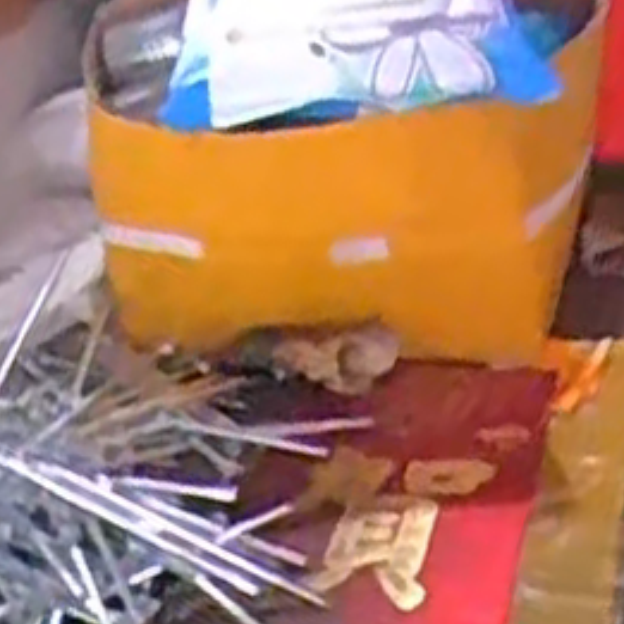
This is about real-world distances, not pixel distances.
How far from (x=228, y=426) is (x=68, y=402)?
0.051 meters

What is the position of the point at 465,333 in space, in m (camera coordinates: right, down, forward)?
(0.051, 0.007, 0.515)

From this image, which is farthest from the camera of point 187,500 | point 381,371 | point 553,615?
point 381,371

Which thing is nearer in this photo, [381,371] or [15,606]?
[15,606]

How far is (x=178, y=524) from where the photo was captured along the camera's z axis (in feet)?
1.443

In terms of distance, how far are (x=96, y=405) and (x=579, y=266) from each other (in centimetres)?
18.5

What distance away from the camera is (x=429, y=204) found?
0.506m

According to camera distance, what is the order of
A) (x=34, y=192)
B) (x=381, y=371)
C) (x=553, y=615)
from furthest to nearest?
1. (x=34, y=192)
2. (x=381, y=371)
3. (x=553, y=615)

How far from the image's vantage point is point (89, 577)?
0.426m

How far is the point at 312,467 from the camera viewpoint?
0.475 meters

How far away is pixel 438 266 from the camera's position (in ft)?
1.678

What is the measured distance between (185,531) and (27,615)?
0.160 ft

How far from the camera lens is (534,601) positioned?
42.0cm

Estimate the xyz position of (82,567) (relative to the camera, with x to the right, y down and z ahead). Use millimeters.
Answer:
(-63, 70, 428)

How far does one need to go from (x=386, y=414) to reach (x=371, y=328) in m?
0.035

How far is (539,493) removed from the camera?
0.457m

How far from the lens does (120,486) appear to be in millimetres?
457

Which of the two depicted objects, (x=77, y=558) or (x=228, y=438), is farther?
(x=228, y=438)

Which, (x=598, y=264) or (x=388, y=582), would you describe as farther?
(x=598, y=264)

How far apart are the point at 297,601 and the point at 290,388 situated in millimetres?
94

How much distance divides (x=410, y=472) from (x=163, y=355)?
0.366 ft

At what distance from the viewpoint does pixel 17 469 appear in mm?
432

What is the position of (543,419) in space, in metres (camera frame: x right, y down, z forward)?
(0.072, 0.033, 0.481)
